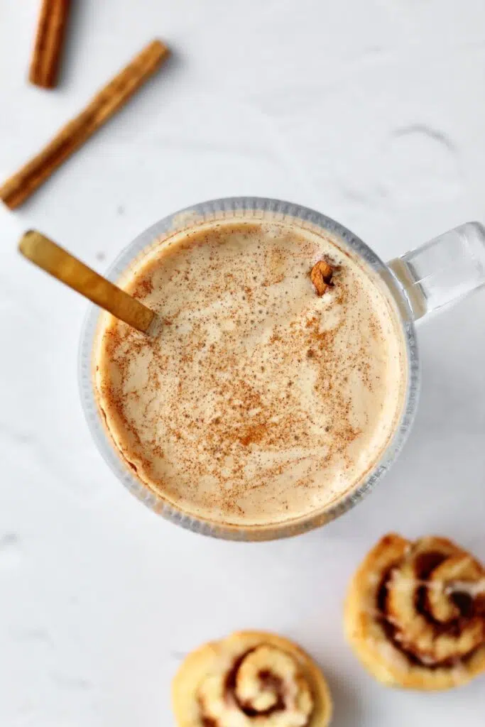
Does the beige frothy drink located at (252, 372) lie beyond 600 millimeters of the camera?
no
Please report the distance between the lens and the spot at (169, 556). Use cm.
That's 37.0 centimeters.
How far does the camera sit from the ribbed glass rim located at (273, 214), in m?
The ribbed glass rim located at (273, 214) sits about 0.340 meters away.
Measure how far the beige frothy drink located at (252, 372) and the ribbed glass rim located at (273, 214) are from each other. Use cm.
Approximately 4.1 centimeters.
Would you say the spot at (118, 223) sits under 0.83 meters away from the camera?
yes
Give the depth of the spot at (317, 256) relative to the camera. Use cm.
The spot at (317, 256) sits about 34.2 centimeters away.
